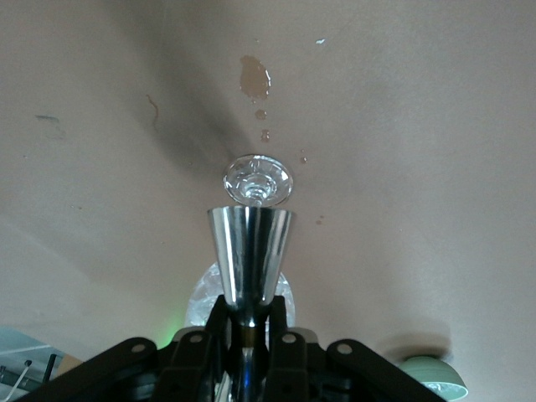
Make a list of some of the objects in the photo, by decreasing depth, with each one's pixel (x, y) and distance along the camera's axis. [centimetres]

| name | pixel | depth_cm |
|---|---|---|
| green bowl | [435, 374] | 58.2 |
| clear glass | [250, 180] | 32.2 |
| clear glass | [208, 287] | 24.4 |

